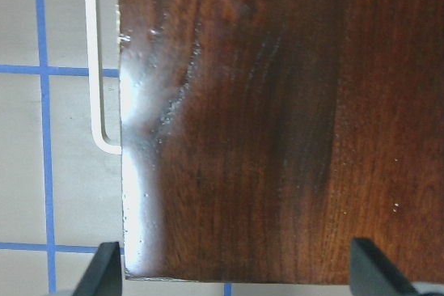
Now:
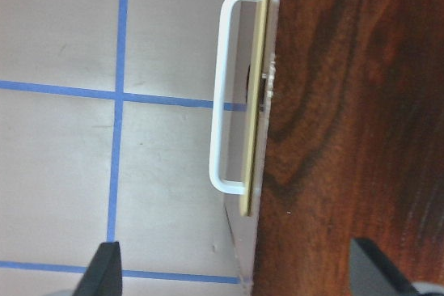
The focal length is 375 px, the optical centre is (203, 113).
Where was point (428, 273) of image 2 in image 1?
[312, 226]
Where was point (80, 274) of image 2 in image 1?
[24, 252]
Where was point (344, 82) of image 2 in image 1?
[196, 23]
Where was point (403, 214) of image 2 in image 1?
[277, 163]
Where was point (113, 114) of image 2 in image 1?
[40, 89]
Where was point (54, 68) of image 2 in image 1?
out of view
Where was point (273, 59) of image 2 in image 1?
[117, 2]
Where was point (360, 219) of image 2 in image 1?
[231, 170]
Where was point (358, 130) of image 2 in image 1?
[217, 74]
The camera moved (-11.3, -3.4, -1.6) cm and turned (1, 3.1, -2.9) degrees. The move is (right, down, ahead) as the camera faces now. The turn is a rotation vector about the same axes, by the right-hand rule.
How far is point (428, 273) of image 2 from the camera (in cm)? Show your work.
Same point in image 1: (312, 226)
Lens distortion: small
Without the rotation = (312, 226) rotated by (-1, -3.1, 2.9) degrees = (285, 236)
Shift in x = 285 - 428 = -143 px
Pixels from centre = 285 - 203 = 82 px
Depth = (focal length × move right - pixels from centre × move ahead) / shift = (375 × (-11.3) - 82 × (-1.6)) / (-143) = (-4237.5 - (-131.2)) / (-143) = -4106.3 / (-143) = 28.7 cm
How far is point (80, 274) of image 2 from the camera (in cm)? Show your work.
Same point in image 1: (24, 252)
Lens distortion: small
Without the rotation = (24, 252) rotated by (-1, -3.1, 2.9) degrees = (-10, 253)
Shift in x = -10 - 80 = -90 px
Pixels from centre = -10 - 203 = -213 px
Depth = (focal length × move right - pixels from centre × move ahead) / shift = (375 × (-11.3) - (-213) × (-1.6)) / (-90) = (-4237.5 - 340.8) / (-90) = -4578.3 / (-90) = 50.9 cm
